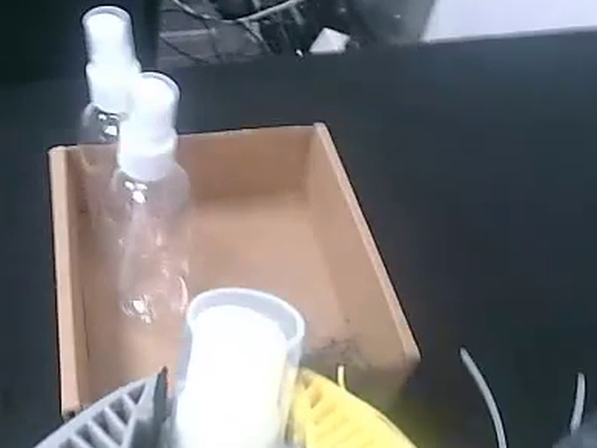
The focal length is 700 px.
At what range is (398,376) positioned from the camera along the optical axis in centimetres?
32.1

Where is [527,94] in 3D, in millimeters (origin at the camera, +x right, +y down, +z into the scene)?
(171, -97, 546)

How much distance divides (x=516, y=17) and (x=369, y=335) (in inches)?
37.74

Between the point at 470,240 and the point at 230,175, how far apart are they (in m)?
0.155

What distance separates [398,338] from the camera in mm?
321

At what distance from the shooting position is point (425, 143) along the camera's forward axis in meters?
0.493

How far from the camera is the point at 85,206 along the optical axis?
37.7 cm

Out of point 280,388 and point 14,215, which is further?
point 14,215

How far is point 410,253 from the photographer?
0.427 metres

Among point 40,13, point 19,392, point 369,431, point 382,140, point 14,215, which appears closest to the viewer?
point 369,431

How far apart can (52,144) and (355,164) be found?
0.196m

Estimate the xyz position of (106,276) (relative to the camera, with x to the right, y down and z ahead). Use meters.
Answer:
(-0.106, 0.029, 0.378)

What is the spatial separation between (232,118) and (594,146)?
25.8cm

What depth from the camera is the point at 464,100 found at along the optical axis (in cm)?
53.1

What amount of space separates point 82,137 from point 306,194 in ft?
0.475

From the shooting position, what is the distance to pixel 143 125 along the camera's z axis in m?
0.276

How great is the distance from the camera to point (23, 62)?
650mm

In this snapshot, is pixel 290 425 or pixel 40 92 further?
pixel 40 92

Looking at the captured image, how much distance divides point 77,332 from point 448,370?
0.196m

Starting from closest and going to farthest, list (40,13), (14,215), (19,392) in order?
1. (19,392)
2. (14,215)
3. (40,13)

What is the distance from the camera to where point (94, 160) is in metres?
0.343

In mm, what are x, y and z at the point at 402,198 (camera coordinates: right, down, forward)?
(67, -16, 456)

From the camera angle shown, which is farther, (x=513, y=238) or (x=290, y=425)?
(x=513, y=238)
